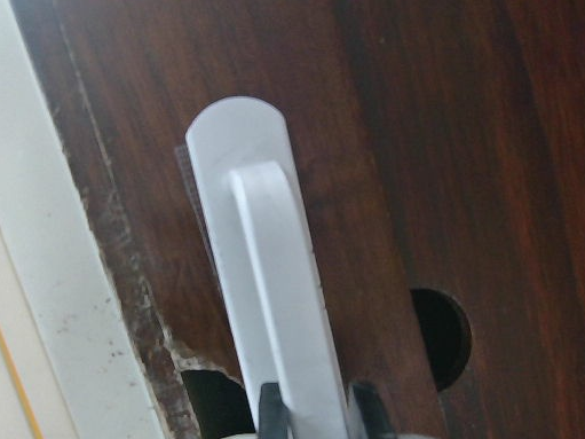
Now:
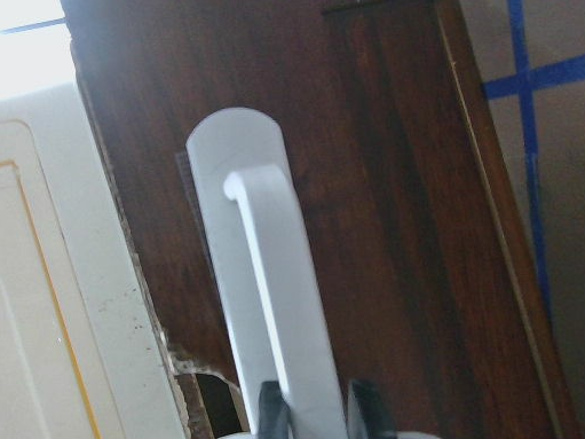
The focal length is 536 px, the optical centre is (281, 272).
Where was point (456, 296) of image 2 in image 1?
[579, 301]
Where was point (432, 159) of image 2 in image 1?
[555, 94]
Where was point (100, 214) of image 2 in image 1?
[50, 189]
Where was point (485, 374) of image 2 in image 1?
out of view
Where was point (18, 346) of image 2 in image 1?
out of view
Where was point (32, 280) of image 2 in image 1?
out of view
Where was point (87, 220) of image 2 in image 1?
[31, 198]
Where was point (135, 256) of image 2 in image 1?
[104, 252]
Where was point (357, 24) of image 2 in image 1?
out of view
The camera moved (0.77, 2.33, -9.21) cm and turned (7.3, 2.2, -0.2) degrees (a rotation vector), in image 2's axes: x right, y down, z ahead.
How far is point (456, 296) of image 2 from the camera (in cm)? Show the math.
Match in image 1: (579, 301)
Lens distortion: small
Without the rotation = (579, 301) rotated by (-7.3, -2.2, 0.2) degrees = (557, 370)
Parallax in x = 557 - 456 = 101 px
Pixels from centre = 557 - 281 = 276 px
Depth = (focal length * move right - pixels from centre * move ahead) / parallax = (536 * 0.77 - 276 * (-9.21)) / 101 = (412.72 - (-2541.96)) / 101 = 2954.68 / 101 = 29.3 cm
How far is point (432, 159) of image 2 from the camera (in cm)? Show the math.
Match in image 1: (555, 94)
Lens distortion: small
Without the rotation = (555, 94) rotated by (-7.3, -2.2, 0.2) degrees = (522, 170)
Parallax in x = 522 - 432 = 90 px
Pixels from centre = 522 - 281 = 241 px
Depth = (focal length * move right - pixels from centre * move ahead) / parallax = (536 * 0.77 - 241 * (-9.21)) / 90 = (412.72 - (-2219.61)) / 90 = 2632.33 / 90 = 29.2 cm
